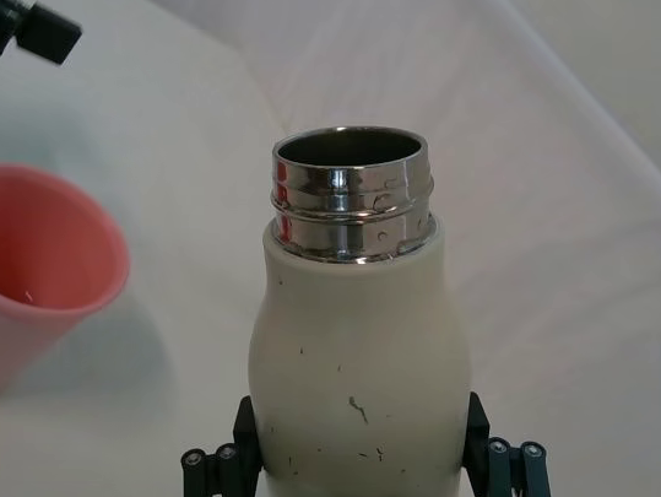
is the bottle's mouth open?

Yes, the bottle's mouth is open.

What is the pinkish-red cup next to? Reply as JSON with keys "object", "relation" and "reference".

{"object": "pinkish-red cup", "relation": "next to", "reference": "cream bottle"}

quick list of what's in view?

Bottle, cup, black gripper fingers, white cloth-like surface, dark object at top left.

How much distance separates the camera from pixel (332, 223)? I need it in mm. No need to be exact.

113

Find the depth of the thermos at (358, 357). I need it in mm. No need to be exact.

122

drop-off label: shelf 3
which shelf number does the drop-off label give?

The drop-off label gives shelf 3.

